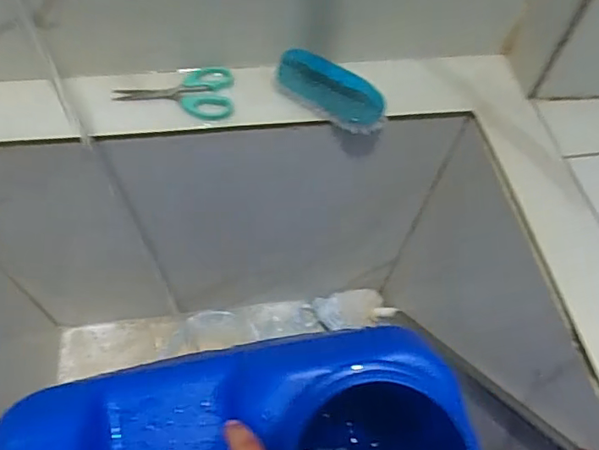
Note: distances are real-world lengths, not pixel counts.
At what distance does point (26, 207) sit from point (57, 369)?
1.011ft

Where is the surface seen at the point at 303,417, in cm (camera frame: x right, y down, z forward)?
(0.2, 11.7, 32.8)

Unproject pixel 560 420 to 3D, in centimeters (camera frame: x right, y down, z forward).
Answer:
(23.1, 17.3, 47.6)

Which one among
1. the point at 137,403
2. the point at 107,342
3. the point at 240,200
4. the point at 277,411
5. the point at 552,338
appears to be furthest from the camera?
the point at 107,342

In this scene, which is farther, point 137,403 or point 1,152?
point 1,152

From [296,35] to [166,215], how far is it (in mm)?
280

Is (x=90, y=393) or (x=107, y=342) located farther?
(x=107, y=342)

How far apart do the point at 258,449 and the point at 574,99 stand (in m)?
0.498

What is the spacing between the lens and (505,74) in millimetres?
599

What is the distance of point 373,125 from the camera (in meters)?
0.551

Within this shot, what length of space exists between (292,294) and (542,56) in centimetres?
50.8

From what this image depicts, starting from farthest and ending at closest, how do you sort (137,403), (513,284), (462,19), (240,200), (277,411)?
(240,200) → (462,19) → (513,284) → (137,403) → (277,411)

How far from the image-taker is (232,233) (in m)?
0.772

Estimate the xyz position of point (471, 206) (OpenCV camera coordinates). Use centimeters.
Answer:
(19.7, -2.1, 61.6)

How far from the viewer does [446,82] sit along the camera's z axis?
0.597 meters

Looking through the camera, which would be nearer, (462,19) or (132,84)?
(132,84)

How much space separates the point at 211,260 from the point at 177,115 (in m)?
0.289

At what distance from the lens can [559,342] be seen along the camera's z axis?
483 millimetres

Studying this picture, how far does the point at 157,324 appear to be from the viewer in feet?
2.724

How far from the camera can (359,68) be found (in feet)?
2.053

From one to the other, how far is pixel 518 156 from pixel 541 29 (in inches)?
5.25

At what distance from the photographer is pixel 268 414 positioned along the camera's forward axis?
0.353m

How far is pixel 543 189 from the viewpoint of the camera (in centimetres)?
53.1
